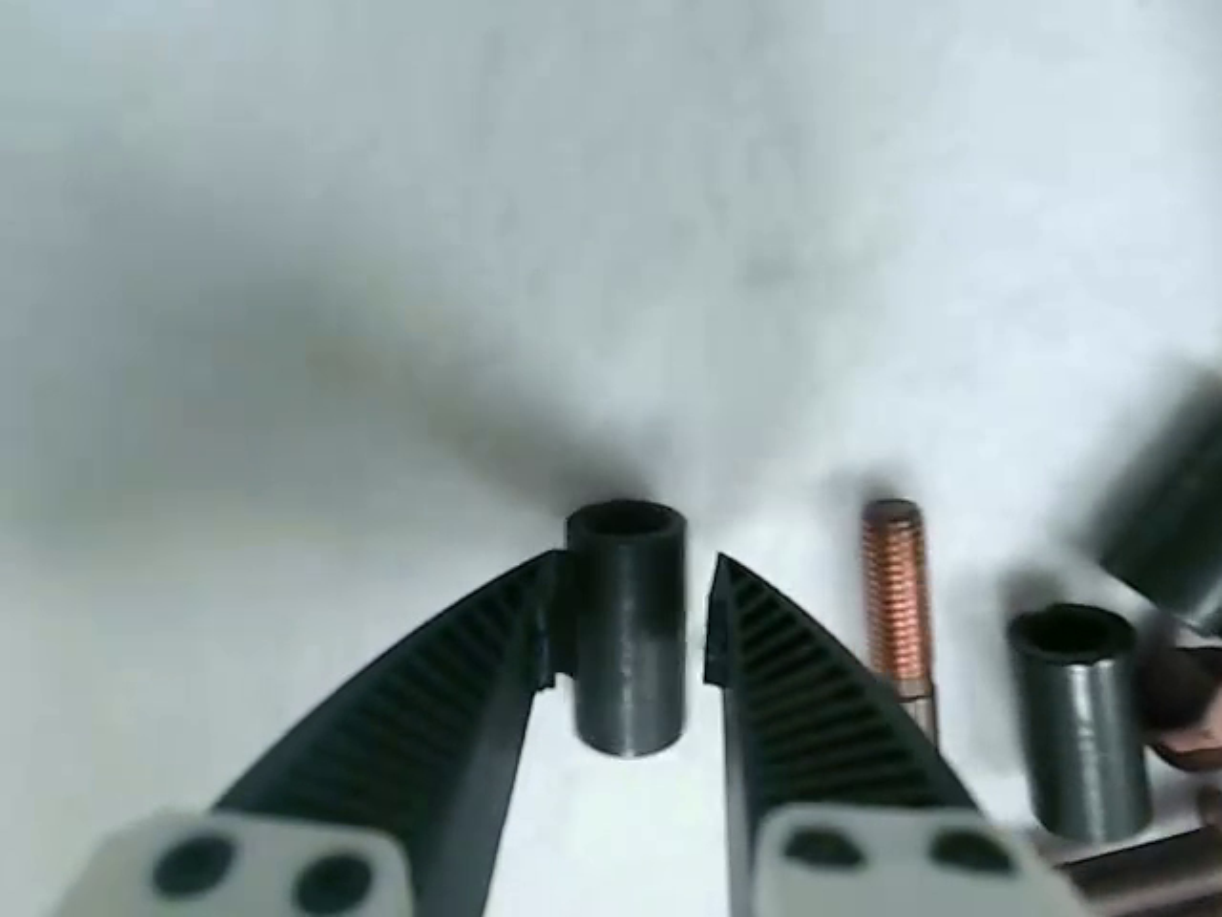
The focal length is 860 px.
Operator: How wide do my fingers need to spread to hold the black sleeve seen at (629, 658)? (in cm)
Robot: Just about 1.6cm.
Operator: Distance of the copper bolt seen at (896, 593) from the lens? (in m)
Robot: Looks like 0.136m.
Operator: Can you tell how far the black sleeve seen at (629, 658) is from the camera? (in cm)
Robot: Close to 12.5cm.
